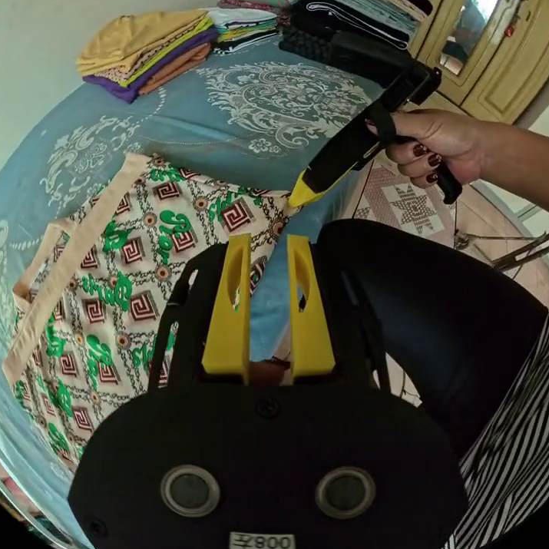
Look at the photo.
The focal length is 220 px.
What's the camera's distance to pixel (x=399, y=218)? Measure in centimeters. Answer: Approx. 99.2 cm
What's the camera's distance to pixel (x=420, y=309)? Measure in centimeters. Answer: Approx. 21.1 cm
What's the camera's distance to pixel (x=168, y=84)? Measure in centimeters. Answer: Approx. 36.3 cm
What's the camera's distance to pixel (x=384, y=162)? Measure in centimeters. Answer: Approx. 107.3 cm
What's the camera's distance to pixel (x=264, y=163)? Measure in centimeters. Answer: Approx. 31.0 cm
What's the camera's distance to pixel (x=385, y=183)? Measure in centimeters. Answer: Approx. 103.6 cm
